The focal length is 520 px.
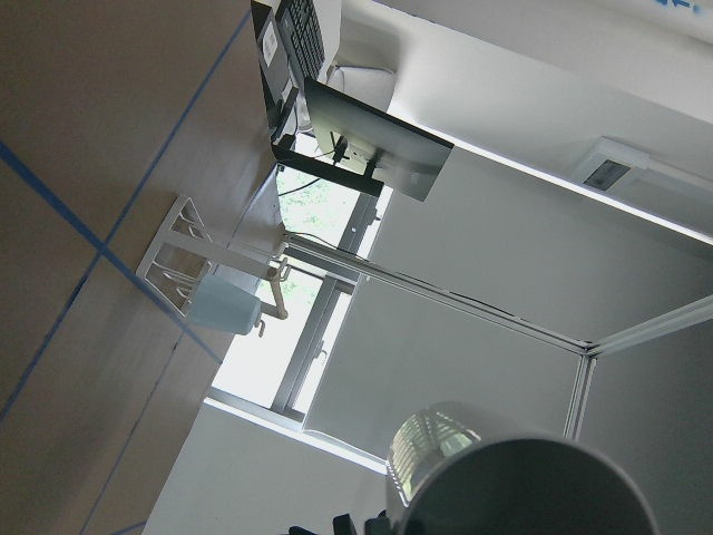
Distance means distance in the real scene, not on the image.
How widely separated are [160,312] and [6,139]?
0.462m

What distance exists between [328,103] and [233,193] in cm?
27.4

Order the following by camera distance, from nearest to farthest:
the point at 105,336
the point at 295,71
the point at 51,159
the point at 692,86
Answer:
the point at 51,159 → the point at 105,336 → the point at 295,71 → the point at 692,86

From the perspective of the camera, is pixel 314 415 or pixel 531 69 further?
pixel 314 415

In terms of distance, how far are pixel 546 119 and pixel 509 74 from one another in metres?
0.325

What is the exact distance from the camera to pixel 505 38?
2188 mm

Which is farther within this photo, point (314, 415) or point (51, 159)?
point (314, 415)

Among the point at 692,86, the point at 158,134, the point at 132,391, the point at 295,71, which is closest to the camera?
the point at 158,134

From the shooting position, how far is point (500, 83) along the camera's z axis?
236.4 centimetres

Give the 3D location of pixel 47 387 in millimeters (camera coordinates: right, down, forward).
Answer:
(-351, 133, 586)

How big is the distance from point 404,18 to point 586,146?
107.8 centimetres

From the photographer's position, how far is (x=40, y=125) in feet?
1.412

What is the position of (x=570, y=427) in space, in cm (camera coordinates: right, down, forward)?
(55.6, 40.8, 134.6)

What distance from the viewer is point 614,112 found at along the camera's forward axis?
227.4cm

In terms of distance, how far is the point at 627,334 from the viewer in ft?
3.985

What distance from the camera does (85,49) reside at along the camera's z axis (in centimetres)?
44.7

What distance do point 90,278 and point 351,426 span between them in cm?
202.0

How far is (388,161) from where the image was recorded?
1.207 metres

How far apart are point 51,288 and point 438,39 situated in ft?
6.985

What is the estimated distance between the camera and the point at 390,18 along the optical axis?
2253mm

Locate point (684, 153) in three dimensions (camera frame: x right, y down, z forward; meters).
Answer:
(1.488, -0.533, 2.346)

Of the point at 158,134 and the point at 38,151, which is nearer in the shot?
the point at 38,151

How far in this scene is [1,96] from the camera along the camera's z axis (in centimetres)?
38.2
